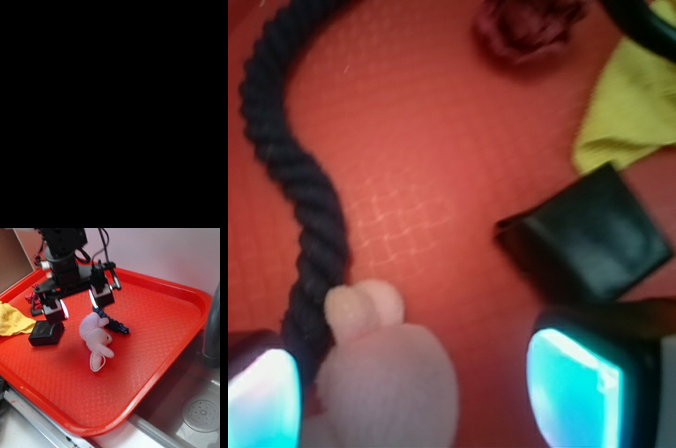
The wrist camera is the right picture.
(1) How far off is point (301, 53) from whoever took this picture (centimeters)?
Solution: about 12.5 centimeters
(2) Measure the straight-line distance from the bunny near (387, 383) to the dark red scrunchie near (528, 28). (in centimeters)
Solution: about 13.3 centimeters
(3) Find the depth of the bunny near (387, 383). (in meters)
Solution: about 0.082 meters
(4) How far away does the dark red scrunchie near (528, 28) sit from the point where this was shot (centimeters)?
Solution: about 11.8 centimeters
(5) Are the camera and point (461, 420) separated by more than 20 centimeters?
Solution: no
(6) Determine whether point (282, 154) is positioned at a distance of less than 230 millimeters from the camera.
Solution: yes
